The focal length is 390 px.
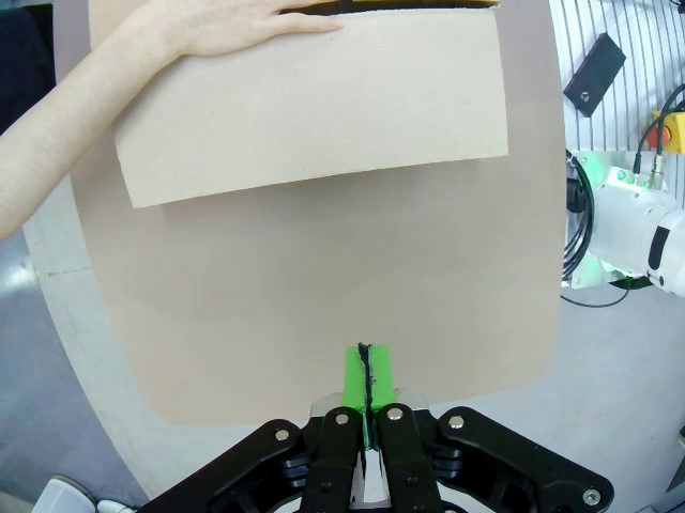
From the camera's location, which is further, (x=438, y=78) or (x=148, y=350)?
(x=148, y=350)

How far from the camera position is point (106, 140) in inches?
14.83

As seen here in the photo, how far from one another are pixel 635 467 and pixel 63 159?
2.95 meters

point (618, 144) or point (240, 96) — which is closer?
point (240, 96)

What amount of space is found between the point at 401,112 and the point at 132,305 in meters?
0.41

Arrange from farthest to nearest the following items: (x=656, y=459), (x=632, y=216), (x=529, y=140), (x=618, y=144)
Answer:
1. (x=656, y=459)
2. (x=618, y=144)
3. (x=632, y=216)
4. (x=529, y=140)

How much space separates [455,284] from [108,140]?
0.45m

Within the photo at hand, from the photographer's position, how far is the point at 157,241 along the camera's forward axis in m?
0.42

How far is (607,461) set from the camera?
171.5 cm

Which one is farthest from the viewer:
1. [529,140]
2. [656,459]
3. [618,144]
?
[656,459]

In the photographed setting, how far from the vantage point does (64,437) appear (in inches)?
66.59

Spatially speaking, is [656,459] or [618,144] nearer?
[618,144]

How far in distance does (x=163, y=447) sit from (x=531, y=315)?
188.8cm

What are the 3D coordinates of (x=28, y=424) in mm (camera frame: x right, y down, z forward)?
(-1984, 947, 1673)

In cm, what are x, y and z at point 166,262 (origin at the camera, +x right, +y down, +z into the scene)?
(-21.9, -1.3, 43.3)

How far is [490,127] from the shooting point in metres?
0.29

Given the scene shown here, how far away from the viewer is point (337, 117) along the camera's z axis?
288 mm

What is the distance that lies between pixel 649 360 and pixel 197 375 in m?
1.94

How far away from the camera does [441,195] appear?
41.5cm

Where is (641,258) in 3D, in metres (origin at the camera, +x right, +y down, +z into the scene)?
(0.415, -0.021, 0.435)

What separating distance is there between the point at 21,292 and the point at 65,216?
1.713 feet

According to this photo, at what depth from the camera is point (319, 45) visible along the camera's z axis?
0.870 feet

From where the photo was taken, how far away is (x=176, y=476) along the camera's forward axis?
1.78 metres
